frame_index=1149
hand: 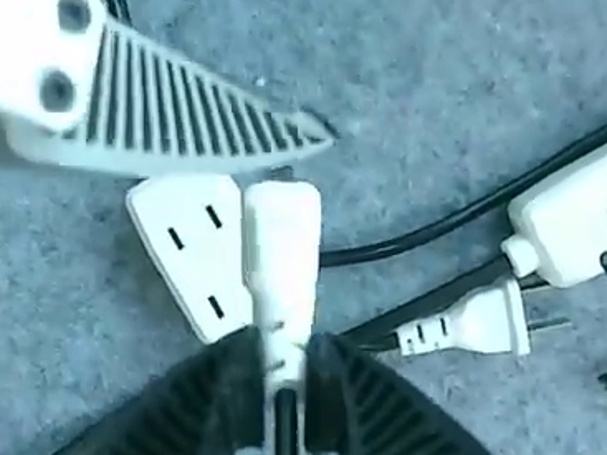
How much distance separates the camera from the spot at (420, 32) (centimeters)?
21.7
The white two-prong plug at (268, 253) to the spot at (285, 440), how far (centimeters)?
3.0
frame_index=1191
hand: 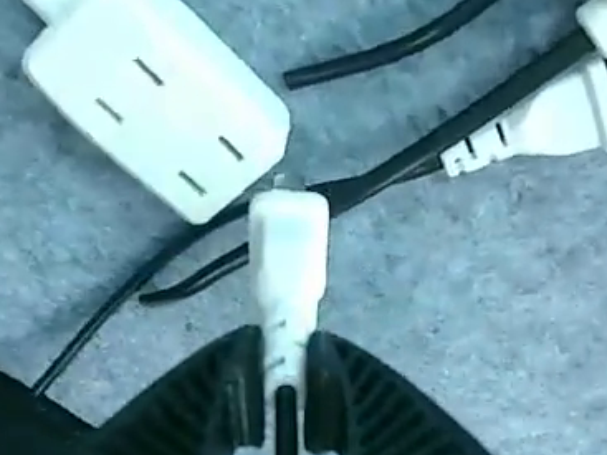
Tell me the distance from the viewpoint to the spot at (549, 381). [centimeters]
21.2
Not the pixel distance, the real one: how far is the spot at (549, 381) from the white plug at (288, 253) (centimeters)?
11.9
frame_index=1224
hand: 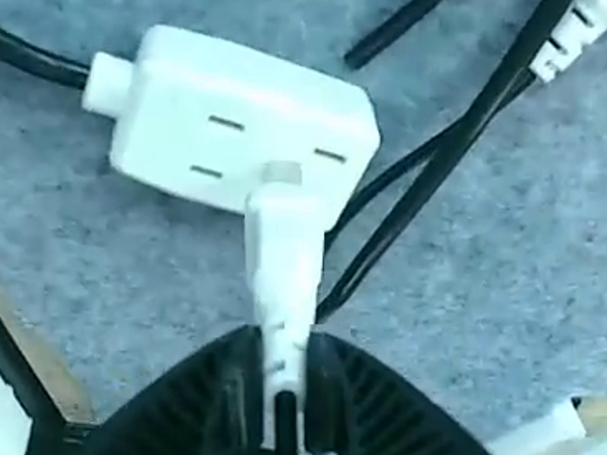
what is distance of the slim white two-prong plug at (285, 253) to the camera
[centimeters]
12.6
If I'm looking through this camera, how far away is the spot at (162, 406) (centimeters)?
10.5
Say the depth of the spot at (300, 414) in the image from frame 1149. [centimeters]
12.3
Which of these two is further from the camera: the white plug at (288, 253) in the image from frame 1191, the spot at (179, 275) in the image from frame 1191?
spot at (179, 275) in the image from frame 1191
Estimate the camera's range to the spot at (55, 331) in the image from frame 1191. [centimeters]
20.9
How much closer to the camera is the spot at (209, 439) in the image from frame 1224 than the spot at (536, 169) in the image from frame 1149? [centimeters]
11.9
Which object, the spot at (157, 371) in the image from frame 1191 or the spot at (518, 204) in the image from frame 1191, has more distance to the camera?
spot at (157, 371) in the image from frame 1191
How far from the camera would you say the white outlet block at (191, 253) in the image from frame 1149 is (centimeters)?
20.5
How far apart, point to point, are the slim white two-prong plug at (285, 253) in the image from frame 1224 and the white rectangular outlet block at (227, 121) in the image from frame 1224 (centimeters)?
3.1
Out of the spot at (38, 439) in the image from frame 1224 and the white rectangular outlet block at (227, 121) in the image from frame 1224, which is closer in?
white rectangular outlet block at (227, 121) in the image from frame 1224
